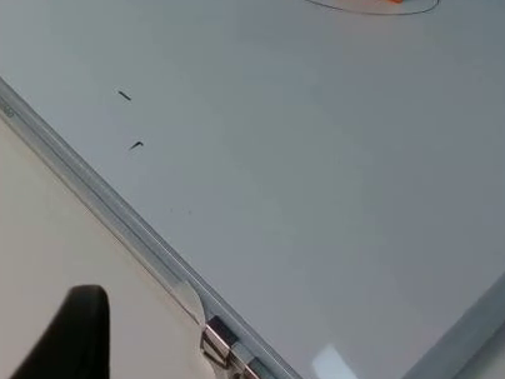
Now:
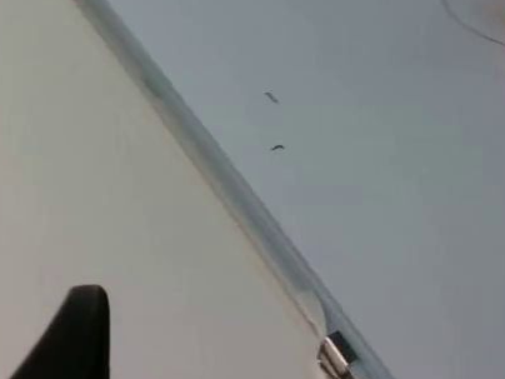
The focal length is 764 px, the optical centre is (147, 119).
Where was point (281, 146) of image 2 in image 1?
[140, 143]
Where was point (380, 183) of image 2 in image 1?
[239, 162]
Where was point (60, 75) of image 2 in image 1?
out of view
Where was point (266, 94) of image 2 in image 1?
[119, 93]
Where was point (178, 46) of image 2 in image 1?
[26, 58]
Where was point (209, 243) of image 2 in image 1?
[83, 253]
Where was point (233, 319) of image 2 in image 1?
[115, 325]
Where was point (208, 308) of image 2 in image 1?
hidden
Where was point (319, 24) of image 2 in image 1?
[162, 15]
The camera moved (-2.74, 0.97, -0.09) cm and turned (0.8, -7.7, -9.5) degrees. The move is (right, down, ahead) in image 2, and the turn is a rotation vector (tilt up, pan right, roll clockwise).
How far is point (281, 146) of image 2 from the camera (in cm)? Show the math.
Same point in image 1: (140, 143)
Lens distortion: small
Corrected for the turn = (140, 143) rotated by (-0.8, 7.7, 9.5) degrees = (238, 161)
Shift in x = 238 - 281 = -43 px
Pixels from centre = 238 - 147 = 91 px
Depth = (focal length · move right - pixels from centre · move ahead) / shift = (764 · (-2.74) - 91 · (-0.09)) / (-43) = (-2093.36 - (-8.19)) / (-43) = -2085.17 / (-43) = 48.5 cm
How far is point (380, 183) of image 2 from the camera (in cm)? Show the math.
Same point in image 1: (239, 162)
Lens distortion: small
Corrected for the turn = (239, 162) rotated by (-0.8, 7.7, 9.5) degrees = (336, 198)
Shift in x = 336 - 380 = -44 px
Pixels from centre = 336 - 147 = 189 px
Depth = (focal length · move right - pixels from centre · move ahead) / shift = (764 · (-2.74) - 189 · (-0.09)) / (-44) = (-2093.36 - (-17.01)) / (-44) = -2076.35 / (-44) = 47.2 cm
